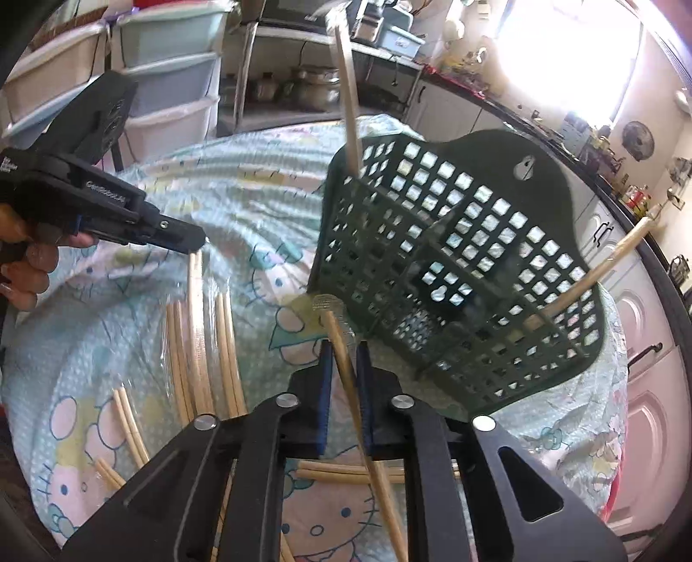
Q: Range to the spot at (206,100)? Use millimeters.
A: 592 mm
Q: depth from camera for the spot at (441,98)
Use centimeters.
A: 122.6 cm
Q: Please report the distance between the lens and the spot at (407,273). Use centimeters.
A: 13.2 cm
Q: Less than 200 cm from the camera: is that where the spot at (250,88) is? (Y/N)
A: Y
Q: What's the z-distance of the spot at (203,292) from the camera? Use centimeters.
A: 17.4 cm
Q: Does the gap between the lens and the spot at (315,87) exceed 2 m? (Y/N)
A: N
